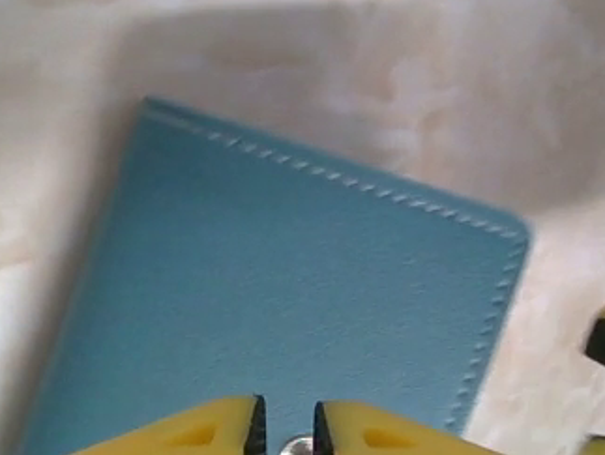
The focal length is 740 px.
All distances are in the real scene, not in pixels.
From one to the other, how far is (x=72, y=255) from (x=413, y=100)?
0.283 feet

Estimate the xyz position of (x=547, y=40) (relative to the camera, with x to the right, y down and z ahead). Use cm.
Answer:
(6.7, -5.1, 19.9)

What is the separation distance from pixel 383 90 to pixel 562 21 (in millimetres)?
68

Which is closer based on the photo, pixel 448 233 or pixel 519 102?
pixel 448 233

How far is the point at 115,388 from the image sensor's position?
125 mm

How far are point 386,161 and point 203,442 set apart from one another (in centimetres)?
10.5

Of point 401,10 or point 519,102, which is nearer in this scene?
point 401,10

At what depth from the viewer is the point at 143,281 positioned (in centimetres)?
12.3

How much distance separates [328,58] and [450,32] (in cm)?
3.8

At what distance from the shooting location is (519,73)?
0.640ft

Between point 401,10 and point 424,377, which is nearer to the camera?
point 424,377

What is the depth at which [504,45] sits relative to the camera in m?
0.19

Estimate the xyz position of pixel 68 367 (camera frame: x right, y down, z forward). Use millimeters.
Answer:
(-39, 23, 124)

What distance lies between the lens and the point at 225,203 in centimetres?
12.2

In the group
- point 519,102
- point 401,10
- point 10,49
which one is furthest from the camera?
point 519,102

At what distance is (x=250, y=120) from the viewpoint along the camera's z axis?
147 millimetres

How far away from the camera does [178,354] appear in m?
0.12

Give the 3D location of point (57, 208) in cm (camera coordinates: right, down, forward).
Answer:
(-4.3, -0.3, 12.7)

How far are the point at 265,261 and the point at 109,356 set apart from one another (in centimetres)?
3.0

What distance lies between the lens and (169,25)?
0.13 m

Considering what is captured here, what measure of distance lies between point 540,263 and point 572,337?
1.53 inches

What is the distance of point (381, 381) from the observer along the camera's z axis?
0.13 metres

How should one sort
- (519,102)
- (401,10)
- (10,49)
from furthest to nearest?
(519,102), (401,10), (10,49)
